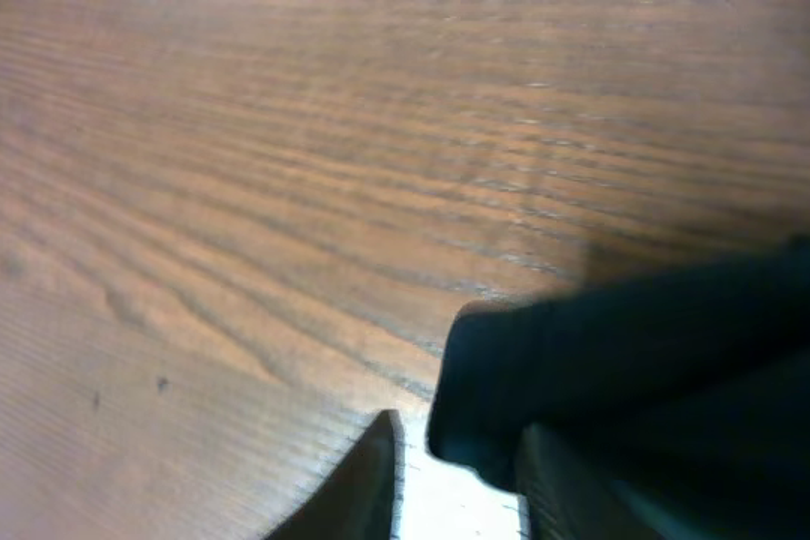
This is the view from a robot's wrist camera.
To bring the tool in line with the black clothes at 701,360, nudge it right.
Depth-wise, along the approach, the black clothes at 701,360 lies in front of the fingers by 4 cm.
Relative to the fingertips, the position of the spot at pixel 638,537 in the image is lower.
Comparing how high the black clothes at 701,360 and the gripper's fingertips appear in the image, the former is higher.
